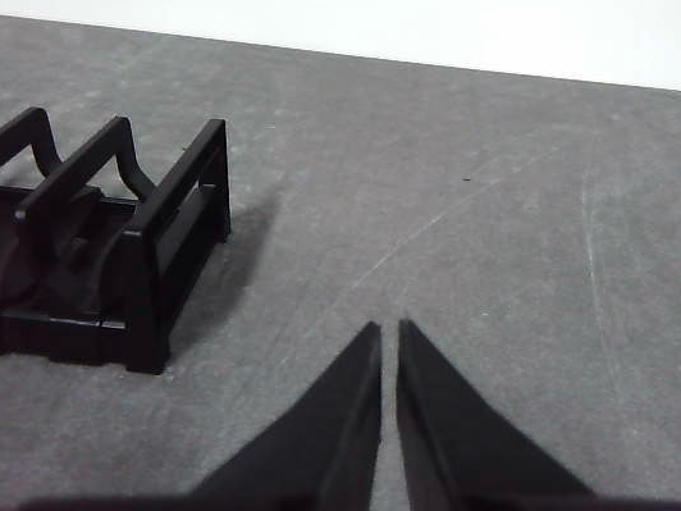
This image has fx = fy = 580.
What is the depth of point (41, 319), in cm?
25.9
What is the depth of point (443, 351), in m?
0.30
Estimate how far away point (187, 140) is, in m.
0.47
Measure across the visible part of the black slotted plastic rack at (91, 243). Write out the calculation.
True size ≈ 11.9 cm
Opposite edges: (88, 363), (103, 127)
Apparent size = √((103 − 88)² + (363 − 127)²) = 236 px
